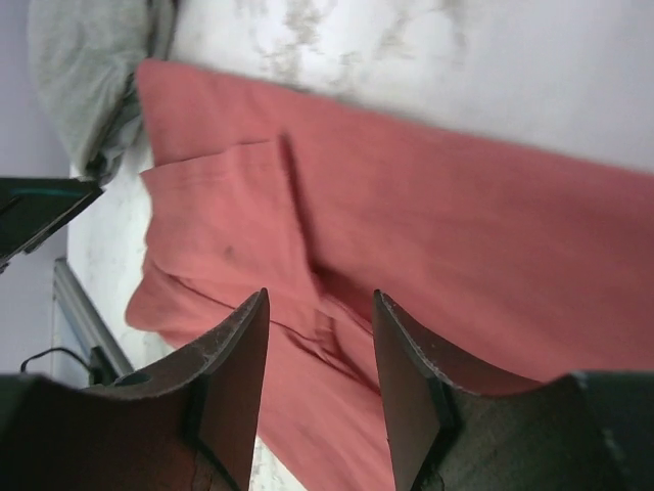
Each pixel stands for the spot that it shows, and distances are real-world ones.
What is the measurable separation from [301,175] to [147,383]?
0.592 ft

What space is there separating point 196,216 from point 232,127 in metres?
0.075

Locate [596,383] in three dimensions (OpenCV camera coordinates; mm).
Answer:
(23, 12, 34)

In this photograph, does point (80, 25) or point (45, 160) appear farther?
point (45, 160)

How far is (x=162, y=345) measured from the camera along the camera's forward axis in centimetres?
41.4

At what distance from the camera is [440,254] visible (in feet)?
0.620

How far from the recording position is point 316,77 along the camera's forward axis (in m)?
0.234

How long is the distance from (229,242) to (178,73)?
0.448ft

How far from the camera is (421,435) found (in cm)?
7.5

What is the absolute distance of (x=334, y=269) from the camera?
227mm

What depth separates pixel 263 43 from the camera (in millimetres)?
262

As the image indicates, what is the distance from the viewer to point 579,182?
0.489ft

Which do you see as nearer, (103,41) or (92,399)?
(92,399)

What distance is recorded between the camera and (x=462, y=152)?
0.177 metres

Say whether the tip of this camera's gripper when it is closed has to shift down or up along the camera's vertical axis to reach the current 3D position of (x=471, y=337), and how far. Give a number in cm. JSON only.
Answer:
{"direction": "down", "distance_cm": 2.1}

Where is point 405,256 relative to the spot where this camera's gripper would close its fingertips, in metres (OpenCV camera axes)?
(0.042, -0.016, 0.053)

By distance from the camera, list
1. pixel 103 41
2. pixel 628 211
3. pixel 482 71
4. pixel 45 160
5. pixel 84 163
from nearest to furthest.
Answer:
pixel 628 211, pixel 482 71, pixel 103 41, pixel 84 163, pixel 45 160

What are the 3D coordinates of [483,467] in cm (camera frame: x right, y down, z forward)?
(2.2, 3.0, 5.4)

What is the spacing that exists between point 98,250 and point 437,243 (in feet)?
1.586

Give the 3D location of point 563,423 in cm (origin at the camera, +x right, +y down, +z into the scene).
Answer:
(2.2, 1.6, 3.6)

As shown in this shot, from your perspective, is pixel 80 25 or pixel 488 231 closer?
pixel 488 231

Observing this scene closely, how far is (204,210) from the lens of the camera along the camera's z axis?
0.298 metres

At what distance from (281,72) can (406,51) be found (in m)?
0.092

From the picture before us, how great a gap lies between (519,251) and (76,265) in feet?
2.060

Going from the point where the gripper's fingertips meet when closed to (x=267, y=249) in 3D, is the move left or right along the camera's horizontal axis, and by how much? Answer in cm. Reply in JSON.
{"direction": "left", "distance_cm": 3.5}

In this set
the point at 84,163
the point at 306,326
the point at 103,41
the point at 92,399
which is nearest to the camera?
the point at 92,399

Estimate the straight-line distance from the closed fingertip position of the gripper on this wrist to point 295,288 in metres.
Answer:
0.095
